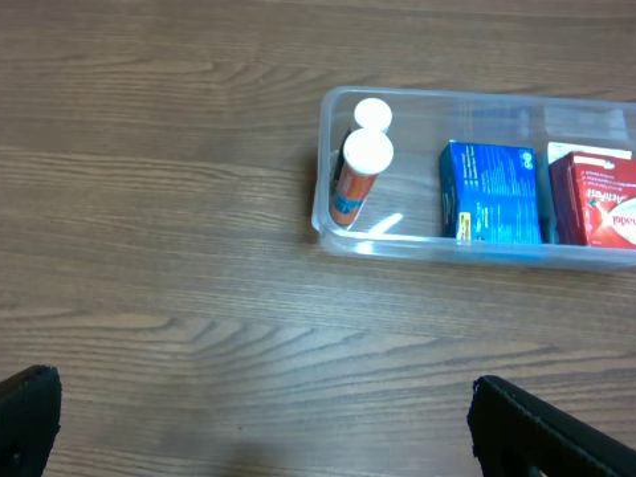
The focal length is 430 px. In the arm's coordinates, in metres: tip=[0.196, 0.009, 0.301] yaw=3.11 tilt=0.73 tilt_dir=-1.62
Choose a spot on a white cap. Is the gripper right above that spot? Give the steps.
White cap: at (370, 151)
Where the gripper would land: (256, 368)
Offset right in the picture ≈ 0.075 m
Offset up in the picture ≈ 0.146 m
Picture right, in the arm's axes = (cos(yaw), sin(yaw)) = (cos(3.11), sin(3.11)) = (-1.000, 0.032)
Picture up, in the arm's axes = (-sin(yaw), cos(yaw)) = (-0.032, -1.000)
Move = offset right × picture right + offset up × picture up = 0.075 × (-1.000, 0.032) + 0.146 × (-0.032, -1.000) = (-0.080, -0.144) m
New position = tip + move = (0.196, 0.009) + (-0.080, -0.144) = (0.116, -0.135) m
Length of the move = √((-0.080)² + (-0.144)²) = 0.165 m
Lined up (within 0.02 m)? 0.165 ≥ 0.02, so no
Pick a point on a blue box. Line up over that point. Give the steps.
Blue box: at (488, 172)
Where the gripper would land: (256, 368)
Offset right in the picture ≈ 0.216 m
Offset up in the picture ≈ 0.179 m
Picture right, in the arm's axes = (cos(yaw), sin(yaw)) = (cos(3.11), sin(3.11)) = (-1.000, 0.032)
Picture up, in the arm's axes = (-sin(yaw), cos(yaw)) = (-0.032, -1.000)
Move = offset right × picture right + offset up × picture up = 0.216 × (-1.000, 0.032) + 0.179 × (-0.032, -1.000) = (-0.222, -0.172) m
New position = tip + move = (0.196, 0.009) + (-0.222, -0.172) = (-0.026, -0.163) m
Length of the move = √((-0.222)² + (-0.172)²) = 0.281 m
Lined up before moving (within 0.02 m)? 0.281 ≥ 0.02, so no
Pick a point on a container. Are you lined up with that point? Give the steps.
Container: at (522, 121)
Where the gripper would land: (256, 368)
Offset right in the picture ≈ 0.233 m
Offset up in the picture ≈ 0.212 m
Picture right, in the arm's axes = (cos(yaw), sin(yaw)) = (cos(3.11), sin(3.11)) = (-1.000, 0.032)
Picture up, in the arm's axes = (-sin(yaw), cos(yaw)) = (-0.032, -1.000)
Move = offset right × picture right + offset up × picture up = 0.233 × (-1.000, 0.032) + 0.212 × (-0.032, -1.000) = (-0.240, -0.205) m
New position = tip + move = (0.196, 0.009) + (-0.240, -0.205) = (-0.044, -0.196) m
Length of the move = √((-0.240)² + (-0.205)²) = 0.316 m
Lined up (within 0.02 m)? 0.316 ≥ 0.02, so no
